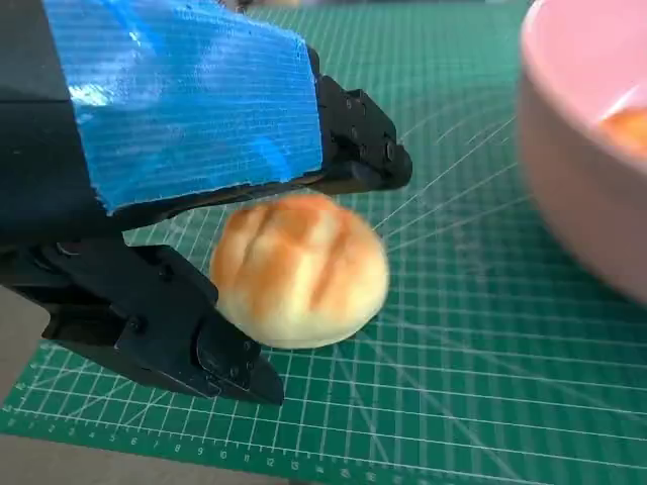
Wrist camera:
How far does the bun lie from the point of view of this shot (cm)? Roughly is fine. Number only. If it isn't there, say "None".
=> 15
